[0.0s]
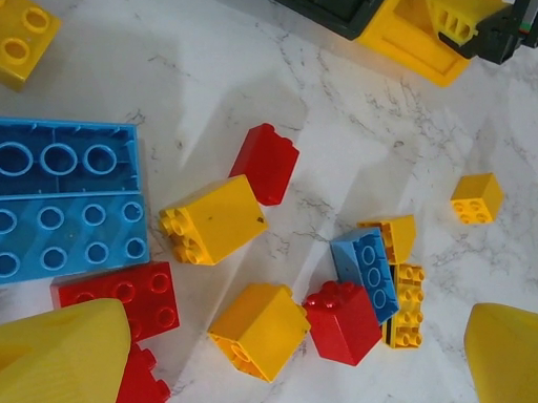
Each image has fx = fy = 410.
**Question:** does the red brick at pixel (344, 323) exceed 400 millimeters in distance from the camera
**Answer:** no

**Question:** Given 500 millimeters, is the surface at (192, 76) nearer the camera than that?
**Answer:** yes

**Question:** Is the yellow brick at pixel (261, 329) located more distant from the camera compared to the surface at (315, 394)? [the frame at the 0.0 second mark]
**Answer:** no

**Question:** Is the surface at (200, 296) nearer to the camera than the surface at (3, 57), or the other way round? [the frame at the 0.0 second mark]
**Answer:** the surface at (3, 57)

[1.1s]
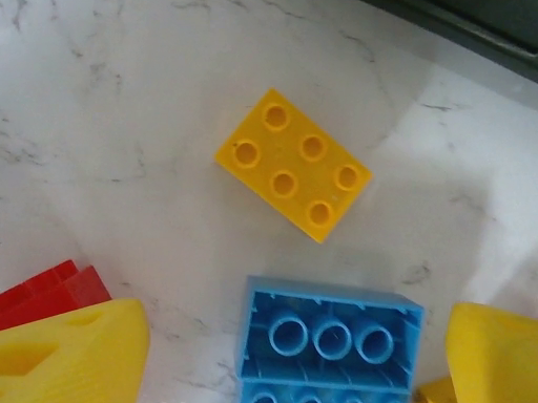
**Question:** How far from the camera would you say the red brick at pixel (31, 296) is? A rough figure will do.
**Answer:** approximately 127 millimeters

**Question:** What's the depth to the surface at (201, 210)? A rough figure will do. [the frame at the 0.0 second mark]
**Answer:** approximately 197 millimeters

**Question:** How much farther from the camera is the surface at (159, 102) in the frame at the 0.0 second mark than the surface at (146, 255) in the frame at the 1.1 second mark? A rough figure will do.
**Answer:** 67 millimeters

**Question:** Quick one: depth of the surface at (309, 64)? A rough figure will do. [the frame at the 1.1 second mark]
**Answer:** approximately 161 millimeters

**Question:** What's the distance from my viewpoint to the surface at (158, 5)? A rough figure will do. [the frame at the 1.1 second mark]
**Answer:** approximately 152 millimeters

